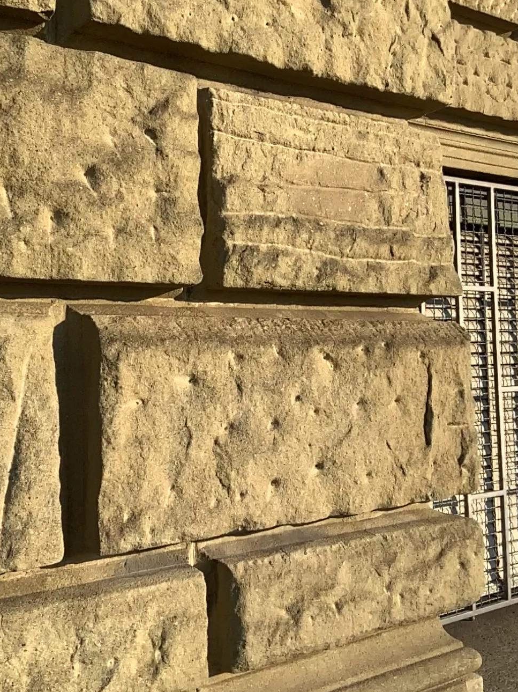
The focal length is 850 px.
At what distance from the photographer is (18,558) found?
149 cm

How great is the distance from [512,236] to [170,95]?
1.85 m

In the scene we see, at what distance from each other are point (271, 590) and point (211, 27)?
1193 mm

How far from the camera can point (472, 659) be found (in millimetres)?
2261

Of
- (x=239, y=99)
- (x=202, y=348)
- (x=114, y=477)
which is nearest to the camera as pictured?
(x=114, y=477)

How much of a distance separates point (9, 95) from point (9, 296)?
364 mm

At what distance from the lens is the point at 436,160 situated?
233 centimetres

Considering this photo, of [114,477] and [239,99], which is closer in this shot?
[114,477]

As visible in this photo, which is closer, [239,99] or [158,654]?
[158,654]

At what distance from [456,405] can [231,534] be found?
700 mm

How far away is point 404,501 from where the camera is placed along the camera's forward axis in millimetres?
2096

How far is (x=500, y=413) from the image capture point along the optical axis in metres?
3.26

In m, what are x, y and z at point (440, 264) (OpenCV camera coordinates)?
(0.47, -0.21, 2.20)

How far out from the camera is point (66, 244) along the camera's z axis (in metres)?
1.55

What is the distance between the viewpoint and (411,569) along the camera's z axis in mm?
2055

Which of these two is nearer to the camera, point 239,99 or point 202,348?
point 202,348

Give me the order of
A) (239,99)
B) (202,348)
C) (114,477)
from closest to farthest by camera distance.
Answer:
(114,477) < (202,348) < (239,99)

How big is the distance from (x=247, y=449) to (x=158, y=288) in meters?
0.38

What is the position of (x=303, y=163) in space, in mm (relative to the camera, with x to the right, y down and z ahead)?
(103, -421, 1958)

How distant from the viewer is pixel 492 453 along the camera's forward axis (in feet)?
10.7

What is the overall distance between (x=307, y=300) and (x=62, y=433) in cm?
64

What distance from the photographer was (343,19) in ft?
6.62

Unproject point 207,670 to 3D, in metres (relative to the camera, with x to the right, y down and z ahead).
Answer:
(-0.10, 0.64, 1.73)
